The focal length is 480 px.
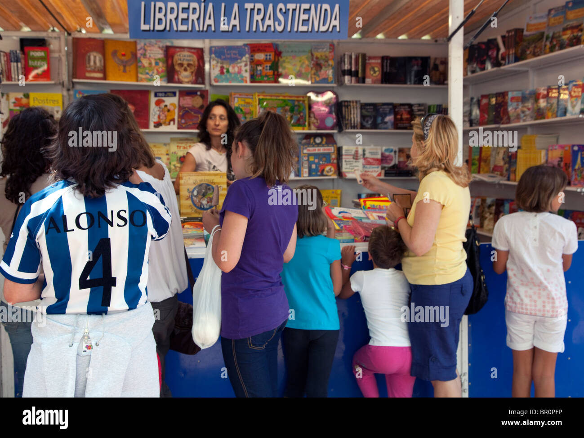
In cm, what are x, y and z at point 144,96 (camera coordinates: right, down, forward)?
(-147, -122, 477)

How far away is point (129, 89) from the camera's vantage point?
485 cm

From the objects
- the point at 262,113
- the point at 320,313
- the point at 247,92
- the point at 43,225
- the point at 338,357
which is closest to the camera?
the point at 43,225

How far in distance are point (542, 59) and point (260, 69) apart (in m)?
2.55

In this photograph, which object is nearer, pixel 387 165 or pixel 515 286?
pixel 515 286

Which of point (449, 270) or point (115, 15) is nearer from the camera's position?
point (449, 270)

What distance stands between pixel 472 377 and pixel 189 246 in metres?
1.64

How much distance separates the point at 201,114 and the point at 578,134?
3.37 m

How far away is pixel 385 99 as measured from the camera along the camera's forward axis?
5.37 m

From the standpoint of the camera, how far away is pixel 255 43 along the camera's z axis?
4.80 meters

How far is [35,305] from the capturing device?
154 centimetres

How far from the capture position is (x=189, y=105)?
4.79 m

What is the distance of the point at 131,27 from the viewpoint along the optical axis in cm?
247

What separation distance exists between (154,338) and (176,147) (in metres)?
3.32

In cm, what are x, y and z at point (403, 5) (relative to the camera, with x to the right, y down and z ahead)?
(95, -181, 405)

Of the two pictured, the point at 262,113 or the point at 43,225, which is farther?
the point at 262,113

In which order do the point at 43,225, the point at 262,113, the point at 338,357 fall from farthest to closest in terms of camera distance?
1. the point at 338,357
2. the point at 262,113
3. the point at 43,225

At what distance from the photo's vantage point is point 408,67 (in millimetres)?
5117

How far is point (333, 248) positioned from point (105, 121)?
115cm

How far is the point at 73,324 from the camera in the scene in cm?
127

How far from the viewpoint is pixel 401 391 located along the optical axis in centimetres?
225

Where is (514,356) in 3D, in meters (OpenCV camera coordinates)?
(1.11, 0.68, 2.38)
